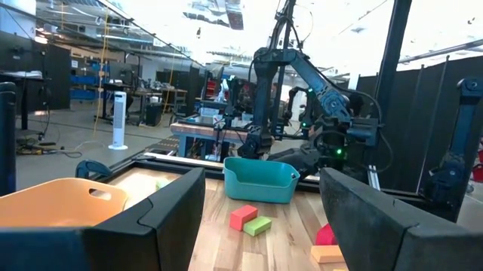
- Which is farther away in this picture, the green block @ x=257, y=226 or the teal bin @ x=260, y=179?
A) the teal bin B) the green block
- A
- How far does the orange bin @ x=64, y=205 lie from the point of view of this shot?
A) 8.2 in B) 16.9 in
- B
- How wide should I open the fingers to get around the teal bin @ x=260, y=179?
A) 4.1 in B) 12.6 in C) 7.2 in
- C
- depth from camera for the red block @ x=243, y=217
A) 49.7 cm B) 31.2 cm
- A
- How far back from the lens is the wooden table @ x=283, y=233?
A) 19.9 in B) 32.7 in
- A
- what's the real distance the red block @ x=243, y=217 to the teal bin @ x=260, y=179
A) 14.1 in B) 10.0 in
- B
